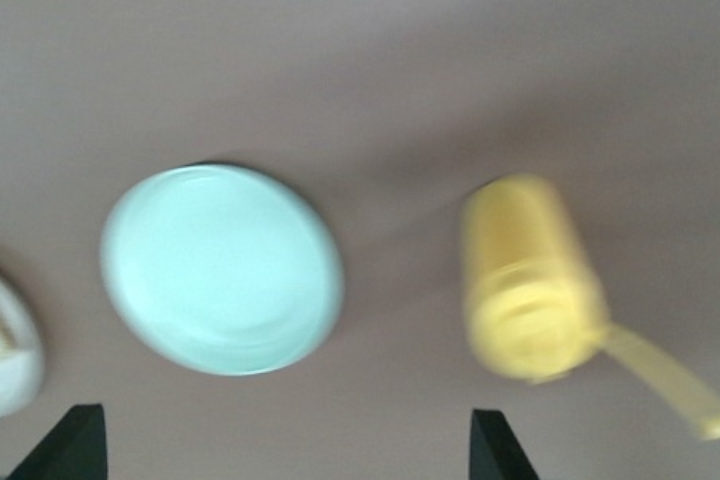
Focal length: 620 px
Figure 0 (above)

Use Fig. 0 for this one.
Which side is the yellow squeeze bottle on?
right
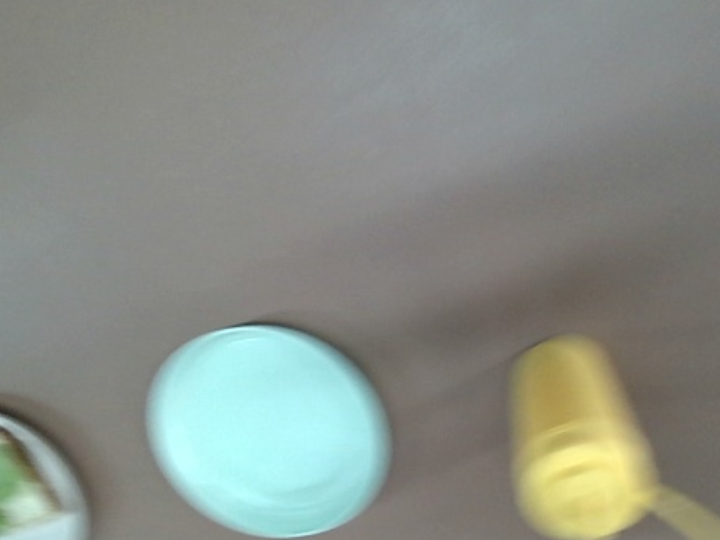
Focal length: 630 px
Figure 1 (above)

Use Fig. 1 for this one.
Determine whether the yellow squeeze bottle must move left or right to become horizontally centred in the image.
left
